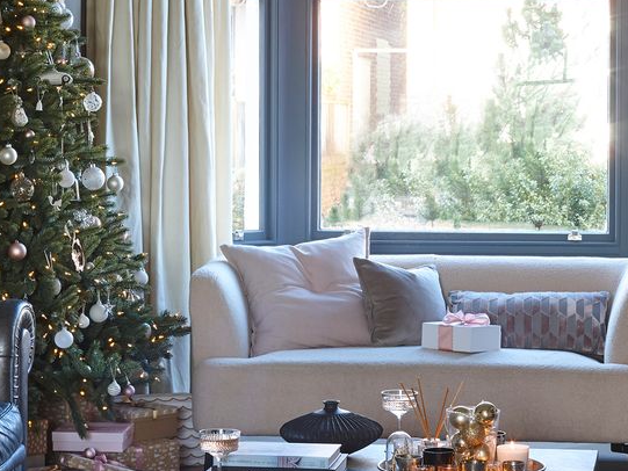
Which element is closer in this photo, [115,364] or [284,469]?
[284,469]

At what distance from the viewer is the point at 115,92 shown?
619 cm

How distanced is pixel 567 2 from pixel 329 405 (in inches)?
120

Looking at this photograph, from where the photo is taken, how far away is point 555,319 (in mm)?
5662

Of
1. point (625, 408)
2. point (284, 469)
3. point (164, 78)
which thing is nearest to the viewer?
point (284, 469)

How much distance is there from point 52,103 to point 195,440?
1.42m

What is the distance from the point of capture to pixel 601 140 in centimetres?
651

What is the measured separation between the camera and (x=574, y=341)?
221 inches

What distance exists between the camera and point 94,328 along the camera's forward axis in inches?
214

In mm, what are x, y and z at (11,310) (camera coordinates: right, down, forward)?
(-1013, 250, 4771)

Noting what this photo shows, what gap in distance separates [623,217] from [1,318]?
119 inches

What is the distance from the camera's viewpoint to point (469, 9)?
21.7 feet

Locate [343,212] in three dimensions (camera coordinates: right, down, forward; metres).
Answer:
(0.14, -0.11, 6.73)

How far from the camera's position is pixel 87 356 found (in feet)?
17.4

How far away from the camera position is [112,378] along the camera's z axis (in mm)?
5335

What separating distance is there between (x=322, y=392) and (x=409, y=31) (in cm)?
207

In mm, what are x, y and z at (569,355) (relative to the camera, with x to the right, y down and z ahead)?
(987, 464, 5444)

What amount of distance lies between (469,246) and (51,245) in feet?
7.23

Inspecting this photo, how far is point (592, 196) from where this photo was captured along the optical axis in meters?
6.54

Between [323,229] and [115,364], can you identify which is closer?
[115,364]

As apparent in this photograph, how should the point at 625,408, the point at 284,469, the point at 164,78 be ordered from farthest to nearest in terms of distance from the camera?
the point at 164,78
the point at 625,408
the point at 284,469

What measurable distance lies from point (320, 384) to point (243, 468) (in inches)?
65.1

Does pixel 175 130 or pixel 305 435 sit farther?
pixel 175 130
